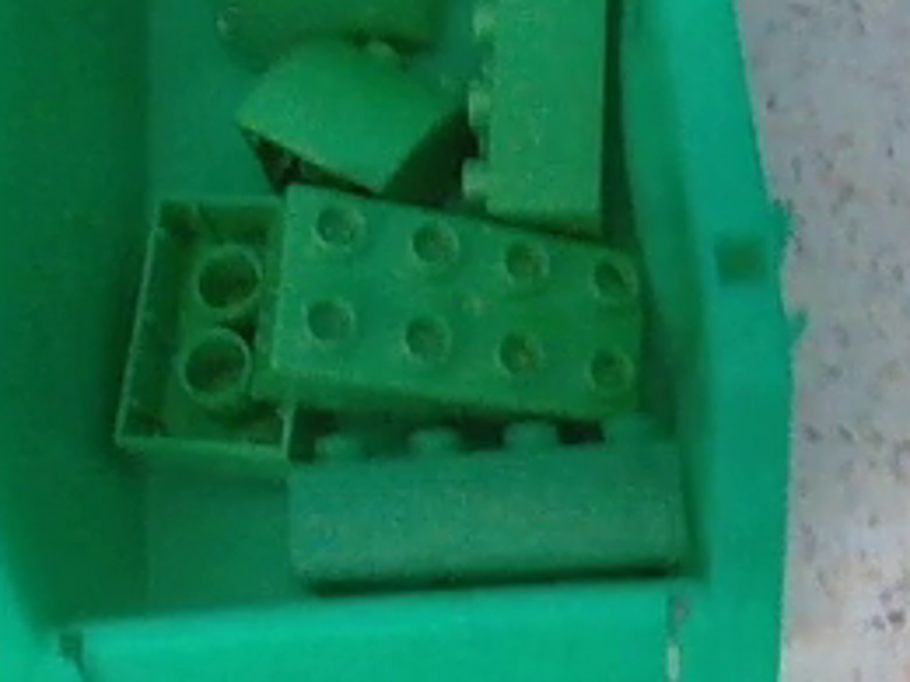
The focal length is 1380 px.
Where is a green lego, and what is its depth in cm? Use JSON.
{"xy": [540, 96], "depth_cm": 23.3}
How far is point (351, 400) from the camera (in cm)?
22.7
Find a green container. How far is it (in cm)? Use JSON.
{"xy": [103, 596], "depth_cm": 23.5}
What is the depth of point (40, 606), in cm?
21.0
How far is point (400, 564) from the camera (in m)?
0.22
